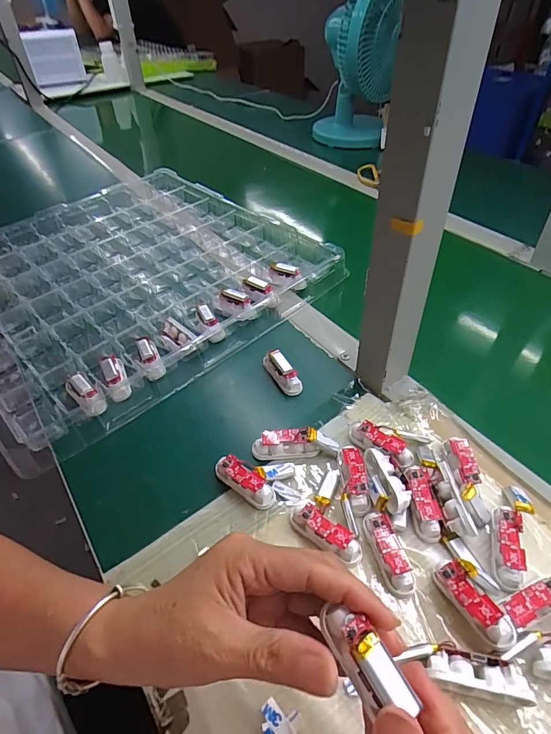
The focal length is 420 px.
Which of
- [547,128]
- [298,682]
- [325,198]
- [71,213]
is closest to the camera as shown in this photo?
[298,682]

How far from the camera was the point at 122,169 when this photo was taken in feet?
3.227

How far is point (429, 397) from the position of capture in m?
0.432

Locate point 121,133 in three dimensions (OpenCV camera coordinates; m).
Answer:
(-0.656, -0.995, 1.797)

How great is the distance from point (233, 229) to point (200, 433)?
40.1 cm

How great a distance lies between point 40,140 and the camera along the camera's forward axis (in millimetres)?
1407

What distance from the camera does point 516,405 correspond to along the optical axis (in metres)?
0.807

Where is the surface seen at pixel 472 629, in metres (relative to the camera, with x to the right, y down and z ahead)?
(0.135, 0.180, 0.290)

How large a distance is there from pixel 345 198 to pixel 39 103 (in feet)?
3.702

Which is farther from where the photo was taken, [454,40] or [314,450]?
[314,450]

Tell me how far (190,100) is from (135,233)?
1.087 meters

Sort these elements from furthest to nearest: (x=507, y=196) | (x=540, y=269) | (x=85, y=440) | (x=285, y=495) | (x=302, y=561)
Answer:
(x=507, y=196) > (x=540, y=269) > (x=85, y=440) > (x=285, y=495) > (x=302, y=561)

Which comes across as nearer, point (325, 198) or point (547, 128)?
point (325, 198)

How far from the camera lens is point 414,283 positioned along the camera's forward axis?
0.362 m

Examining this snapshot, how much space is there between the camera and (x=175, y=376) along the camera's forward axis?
47.2 centimetres

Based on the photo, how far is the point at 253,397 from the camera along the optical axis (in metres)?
0.459

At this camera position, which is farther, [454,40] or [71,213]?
[71,213]

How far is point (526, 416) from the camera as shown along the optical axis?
0.805m

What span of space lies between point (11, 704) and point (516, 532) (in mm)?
415

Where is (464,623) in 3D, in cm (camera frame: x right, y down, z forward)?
(13.2, 17.9, 29.5)

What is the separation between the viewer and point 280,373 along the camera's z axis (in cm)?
44.4

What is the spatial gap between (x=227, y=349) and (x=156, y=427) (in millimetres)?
123

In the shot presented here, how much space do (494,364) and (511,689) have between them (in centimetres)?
63.0
